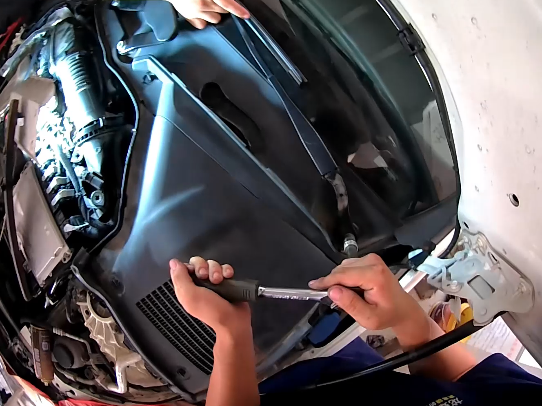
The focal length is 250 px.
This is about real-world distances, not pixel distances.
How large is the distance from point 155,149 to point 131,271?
207mm

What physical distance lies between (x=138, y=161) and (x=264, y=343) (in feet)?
1.297

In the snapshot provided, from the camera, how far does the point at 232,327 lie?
0.281 m

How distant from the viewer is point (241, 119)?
15.52 inches

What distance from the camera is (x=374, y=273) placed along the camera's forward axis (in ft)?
0.788

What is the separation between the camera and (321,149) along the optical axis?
14.51 inches

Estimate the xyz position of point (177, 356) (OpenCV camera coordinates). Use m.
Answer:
(-0.187, 0.292, 0.392)

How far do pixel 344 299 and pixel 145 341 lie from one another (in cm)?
38.5

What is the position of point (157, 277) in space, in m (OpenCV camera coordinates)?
(-0.189, 0.121, 0.368)

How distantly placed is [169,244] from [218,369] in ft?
0.650

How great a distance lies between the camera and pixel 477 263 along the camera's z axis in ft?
0.828

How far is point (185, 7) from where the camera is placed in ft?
1.075

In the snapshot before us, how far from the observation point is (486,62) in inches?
4.17

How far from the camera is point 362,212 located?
44.0cm

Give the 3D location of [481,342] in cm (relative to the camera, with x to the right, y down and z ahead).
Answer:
(175.0, 119.7, 130.0)

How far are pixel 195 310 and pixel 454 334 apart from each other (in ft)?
1.064

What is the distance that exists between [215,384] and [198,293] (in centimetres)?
16.1

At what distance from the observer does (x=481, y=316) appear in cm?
18.3
